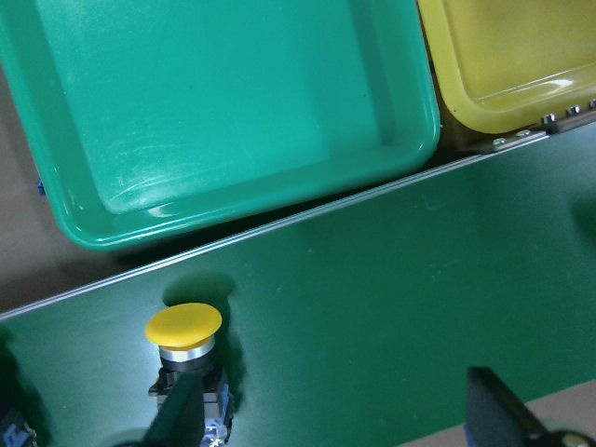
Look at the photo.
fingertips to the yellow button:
9.7 cm
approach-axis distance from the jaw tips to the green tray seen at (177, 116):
14.4 cm
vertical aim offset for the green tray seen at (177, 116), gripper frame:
Up 11.4 cm
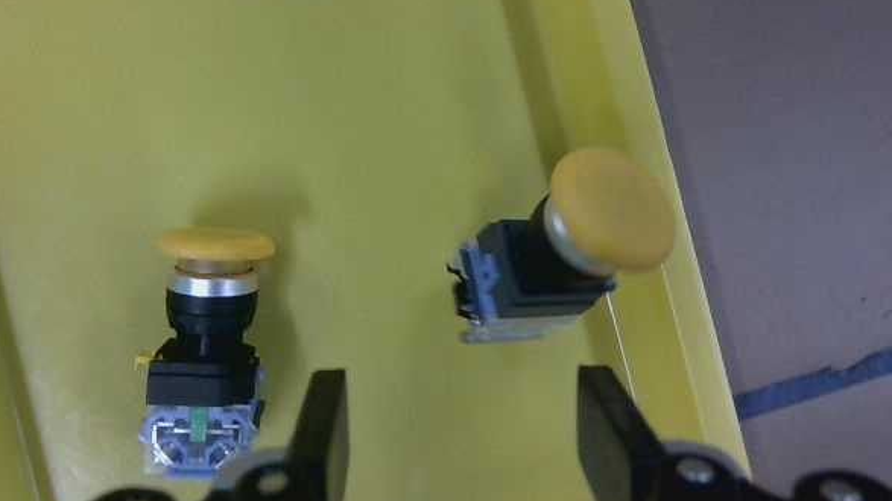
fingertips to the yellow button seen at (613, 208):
7.2 cm
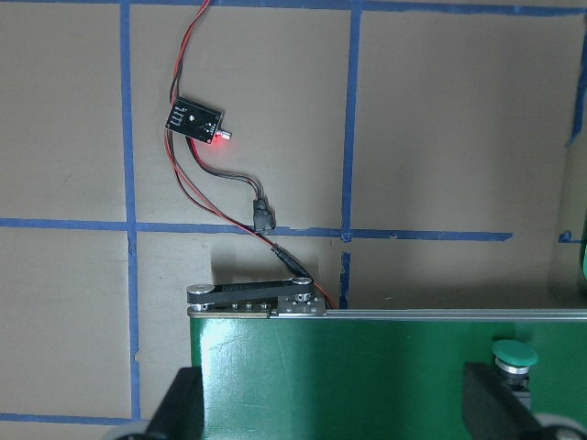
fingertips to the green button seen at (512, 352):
33.2 cm
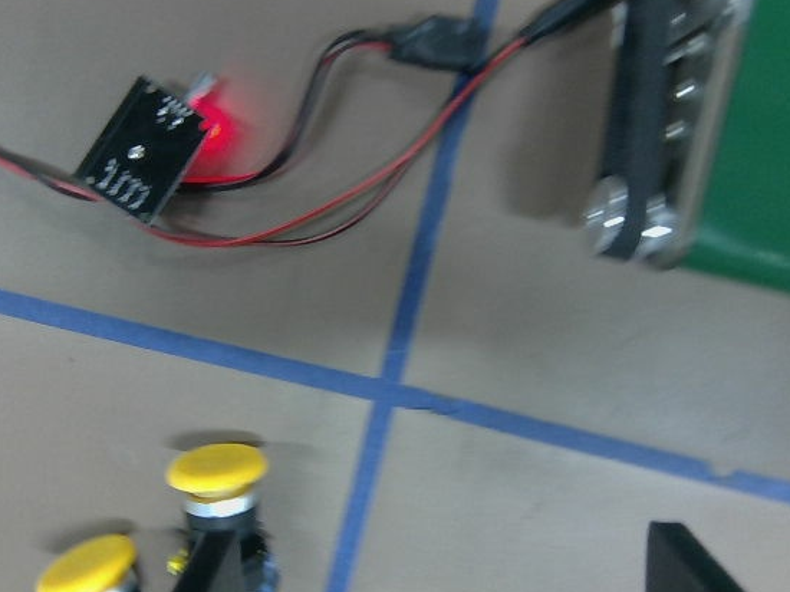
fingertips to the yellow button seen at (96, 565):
17.2 cm
